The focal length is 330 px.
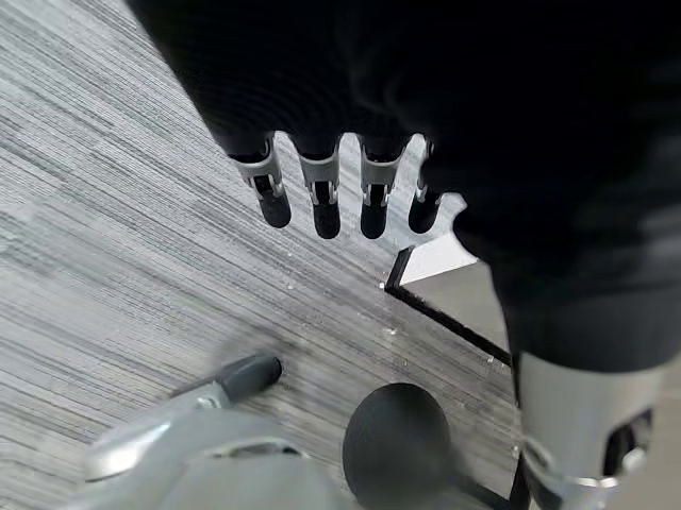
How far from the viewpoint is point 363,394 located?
71.0 cm

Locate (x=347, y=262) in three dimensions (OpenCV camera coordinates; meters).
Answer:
(-0.001, -0.024, 0.708)

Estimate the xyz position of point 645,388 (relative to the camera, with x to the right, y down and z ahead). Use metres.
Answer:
(0.062, 0.024, 0.070)

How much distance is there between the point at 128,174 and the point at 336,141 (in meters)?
0.60

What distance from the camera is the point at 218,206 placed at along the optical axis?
628 mm

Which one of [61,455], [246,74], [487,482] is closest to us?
[246,74]

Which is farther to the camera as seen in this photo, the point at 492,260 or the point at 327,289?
the point at 327,289

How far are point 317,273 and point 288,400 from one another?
0.26 m

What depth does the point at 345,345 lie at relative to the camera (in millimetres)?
700

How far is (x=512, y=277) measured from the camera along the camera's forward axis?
69 mm

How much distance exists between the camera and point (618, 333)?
0.06 m

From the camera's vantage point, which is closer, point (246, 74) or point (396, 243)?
point (246, 74)

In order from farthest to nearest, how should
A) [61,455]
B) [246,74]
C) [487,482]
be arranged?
[487,482] → [61,455] → [246,74]

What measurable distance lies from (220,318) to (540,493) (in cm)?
59.9

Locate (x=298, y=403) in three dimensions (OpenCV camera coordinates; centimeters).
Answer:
(-9.8, 25.7, 66.3)

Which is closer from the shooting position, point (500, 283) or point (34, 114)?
point (500, 283)

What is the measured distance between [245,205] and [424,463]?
0.63m

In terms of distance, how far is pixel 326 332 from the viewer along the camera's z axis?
0.69 meters

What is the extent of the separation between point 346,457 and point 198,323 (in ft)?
1.31

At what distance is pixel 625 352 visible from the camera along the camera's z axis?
66mm

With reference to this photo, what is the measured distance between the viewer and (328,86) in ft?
0.23

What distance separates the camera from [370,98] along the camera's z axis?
6.2 centimetres

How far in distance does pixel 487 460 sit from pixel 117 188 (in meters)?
0.98
